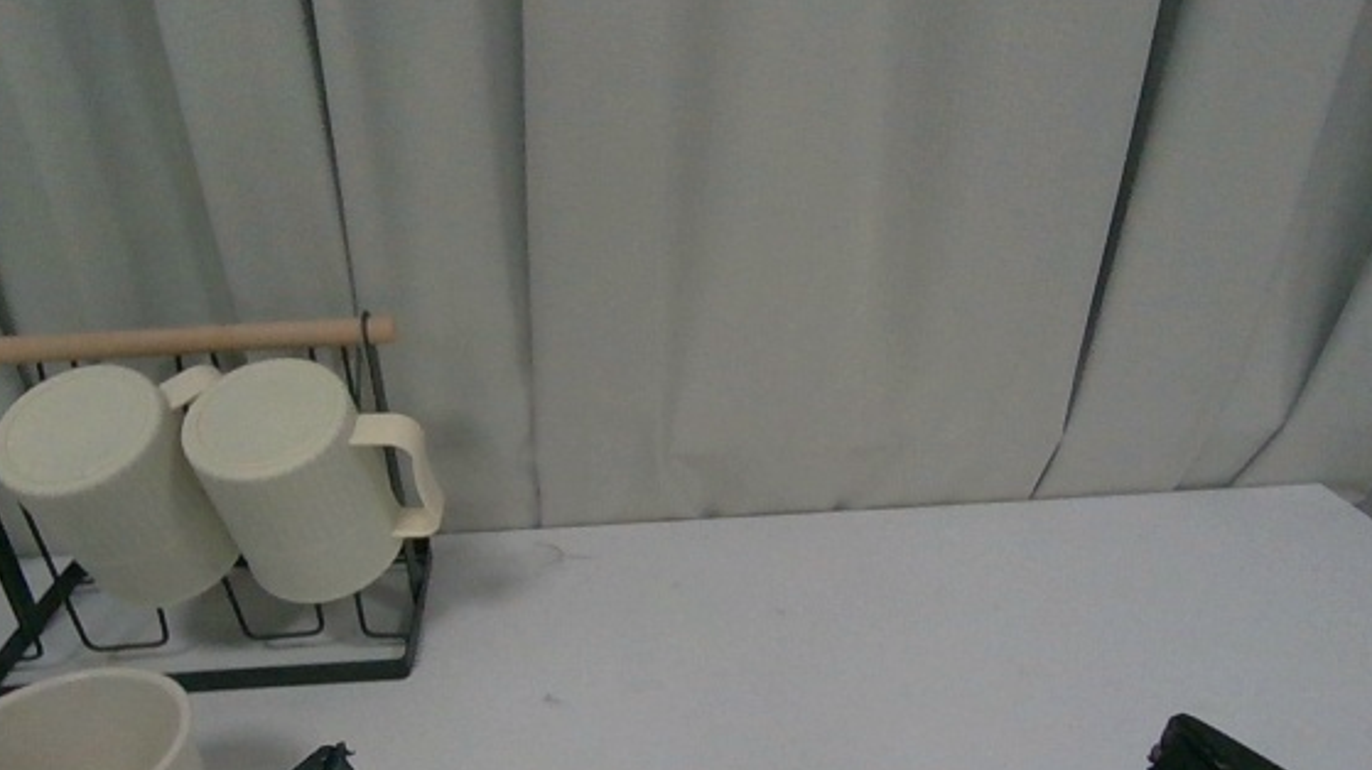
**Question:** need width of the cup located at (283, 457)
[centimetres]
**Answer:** 9.3

